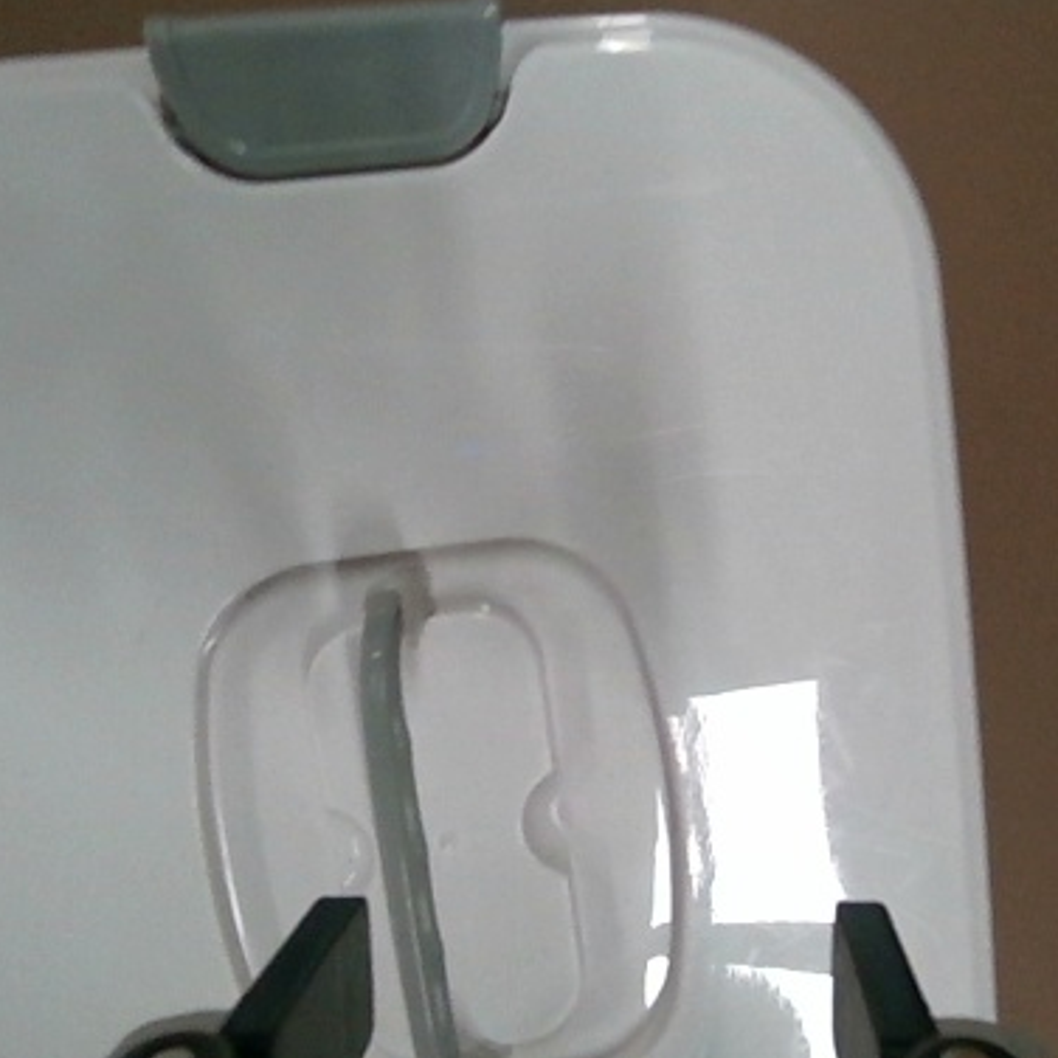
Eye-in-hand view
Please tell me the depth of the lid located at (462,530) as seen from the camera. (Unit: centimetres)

It's about 22.0cm away.

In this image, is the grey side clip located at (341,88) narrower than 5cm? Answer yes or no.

Yes

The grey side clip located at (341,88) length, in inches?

That's around 2.4in.

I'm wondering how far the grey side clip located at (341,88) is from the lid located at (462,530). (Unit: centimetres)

Estimated: 8.6cm.

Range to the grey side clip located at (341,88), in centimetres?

About 20.1cm from the camera.

